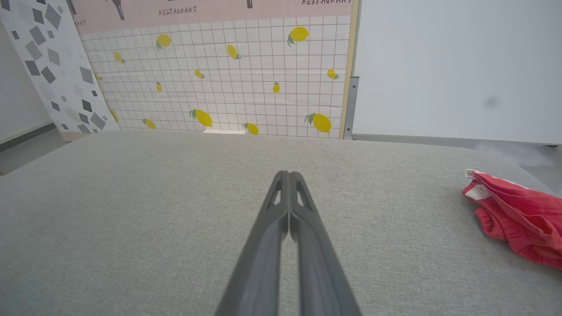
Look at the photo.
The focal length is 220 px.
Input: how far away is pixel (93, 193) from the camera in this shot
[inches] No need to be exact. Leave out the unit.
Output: 14
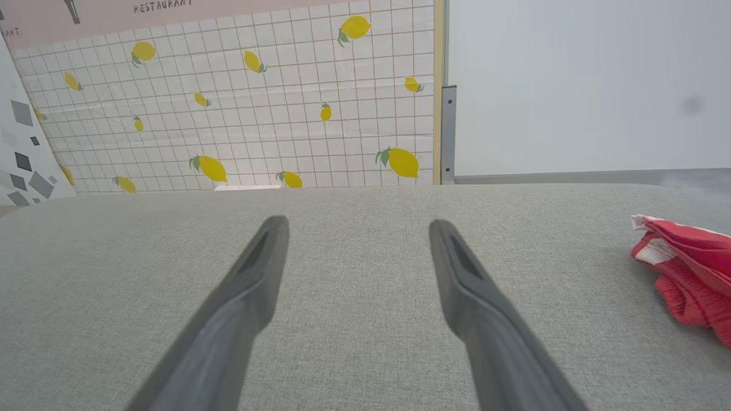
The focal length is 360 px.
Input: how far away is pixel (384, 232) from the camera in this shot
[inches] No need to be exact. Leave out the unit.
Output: 15
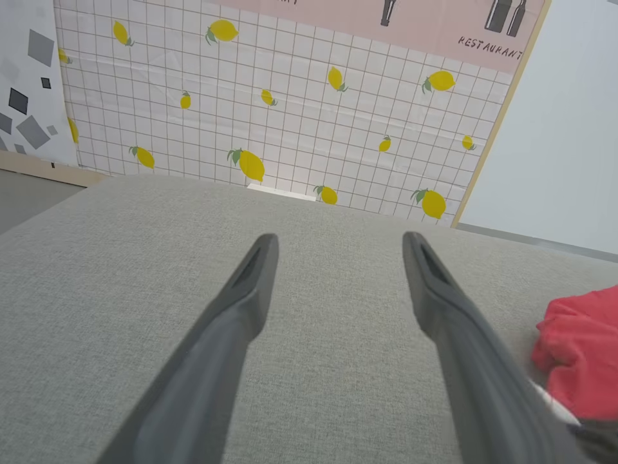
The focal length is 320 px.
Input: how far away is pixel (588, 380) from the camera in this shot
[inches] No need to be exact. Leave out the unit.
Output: 8
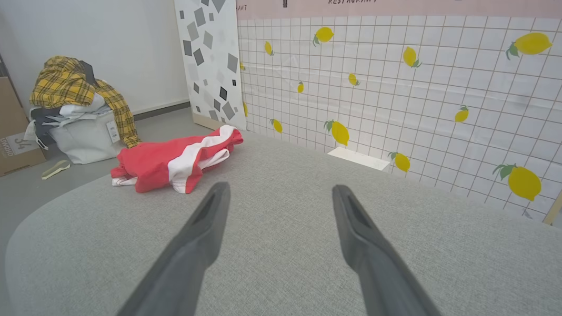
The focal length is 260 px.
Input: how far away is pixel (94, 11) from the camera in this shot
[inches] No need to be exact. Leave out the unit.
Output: 59
